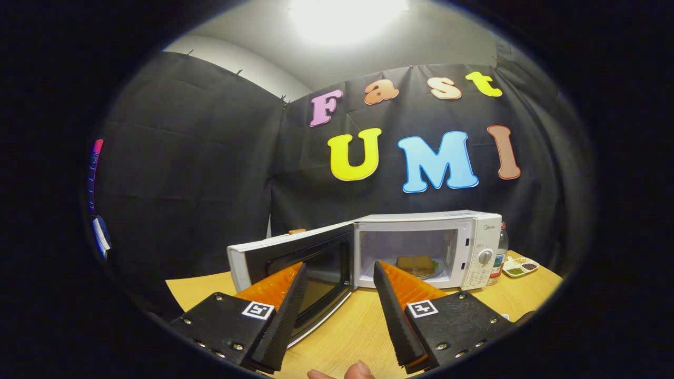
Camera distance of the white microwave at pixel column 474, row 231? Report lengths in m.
Roughly 0.300 m from the viewpoint.
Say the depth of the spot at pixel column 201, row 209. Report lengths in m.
Around 0.687 m.
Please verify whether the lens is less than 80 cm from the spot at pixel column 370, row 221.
Yes
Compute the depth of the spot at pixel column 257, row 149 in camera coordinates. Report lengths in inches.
Looks like 39.4 in.
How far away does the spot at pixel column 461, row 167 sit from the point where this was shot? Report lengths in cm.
Estimated at 60.9 cm.
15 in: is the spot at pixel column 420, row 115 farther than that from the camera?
Yes
